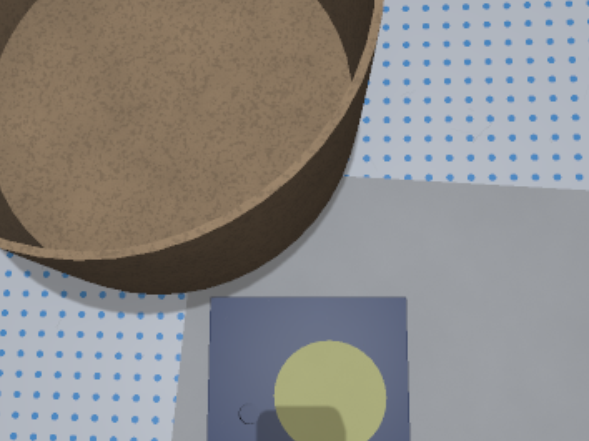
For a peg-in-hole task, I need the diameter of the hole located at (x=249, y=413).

Roughly 0.011 metres.

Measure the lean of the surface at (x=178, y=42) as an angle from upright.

Roughly 90°.

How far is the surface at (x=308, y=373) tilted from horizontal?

Roughly 0°.

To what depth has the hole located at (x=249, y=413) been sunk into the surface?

Roughly 0.005 metres.

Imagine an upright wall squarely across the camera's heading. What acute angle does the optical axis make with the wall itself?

Roughly 14°.

